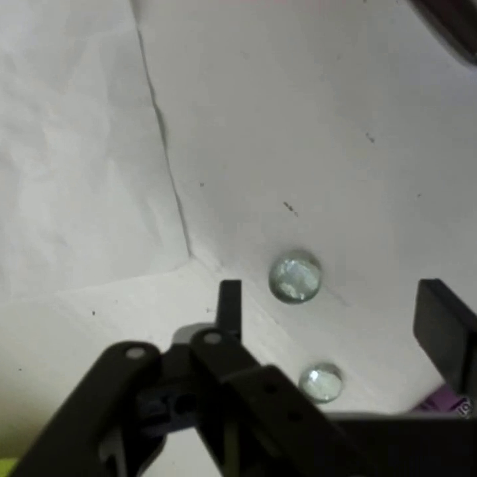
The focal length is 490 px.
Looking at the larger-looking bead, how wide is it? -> 2.2 cm
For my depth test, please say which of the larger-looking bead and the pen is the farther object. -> the larger-looking bead
